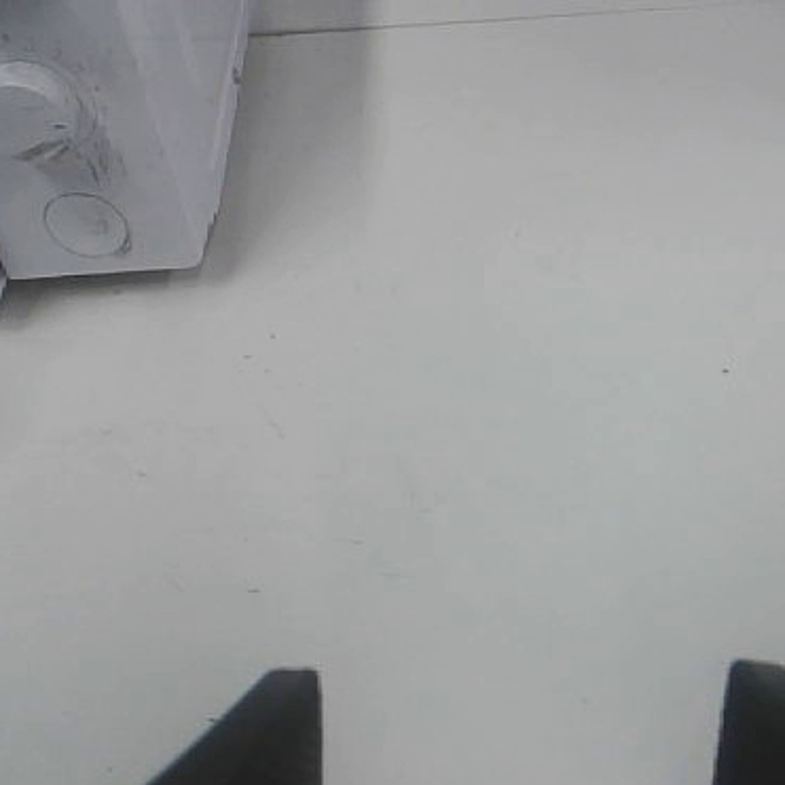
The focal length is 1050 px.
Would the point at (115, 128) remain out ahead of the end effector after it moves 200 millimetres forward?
yes
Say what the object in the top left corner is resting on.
The object in the top left corner is on a pale, flat surface.
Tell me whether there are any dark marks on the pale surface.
Yes, a few small ones.
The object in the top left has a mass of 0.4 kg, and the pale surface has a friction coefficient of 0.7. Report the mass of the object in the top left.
The object in the top left has a mass of 0.4 kg.
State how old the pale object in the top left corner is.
Can't tell its age from the photo.
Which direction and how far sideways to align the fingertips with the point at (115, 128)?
Around 163 millimetres left.
